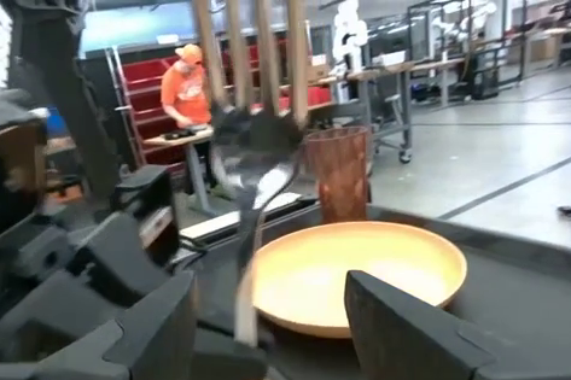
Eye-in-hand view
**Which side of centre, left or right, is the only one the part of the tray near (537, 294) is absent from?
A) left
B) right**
A

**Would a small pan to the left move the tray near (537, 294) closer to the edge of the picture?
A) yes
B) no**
A

